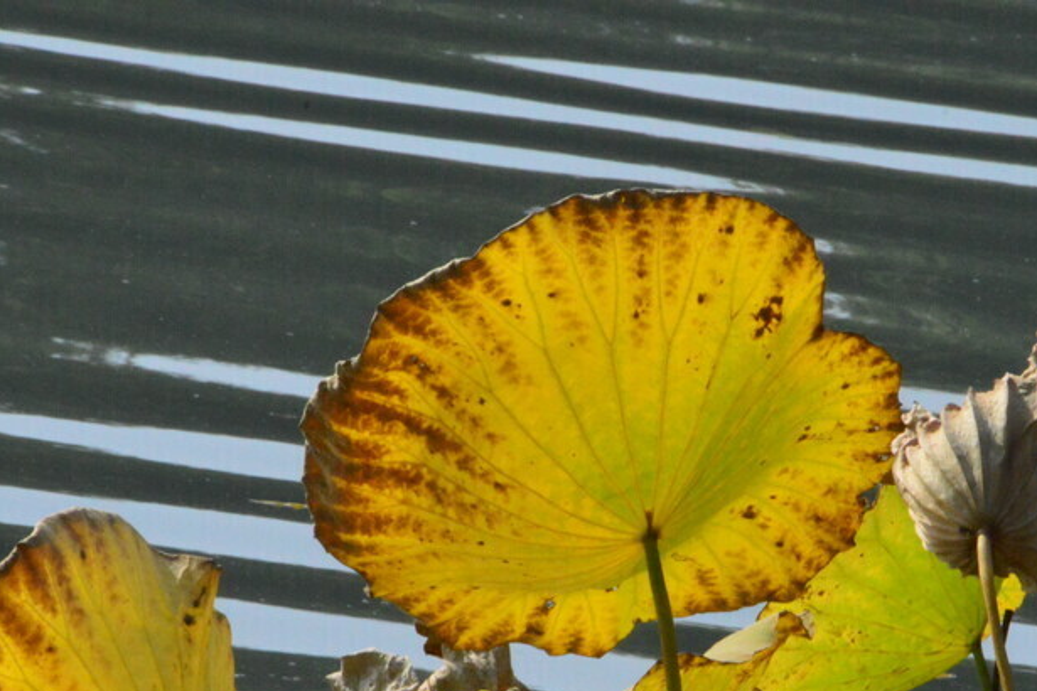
the yellow-green leaf near (602, 425) ↔ the green lotus leaf near (865, 631) distance: 0.38 m
longest extent of the yellow-green leaf near (602, 425): 0.39 m
closer: the dried brown lotus leaf near (1015, 482) or the green lotus leaf near (865, 631): The dried brown lotus leaf
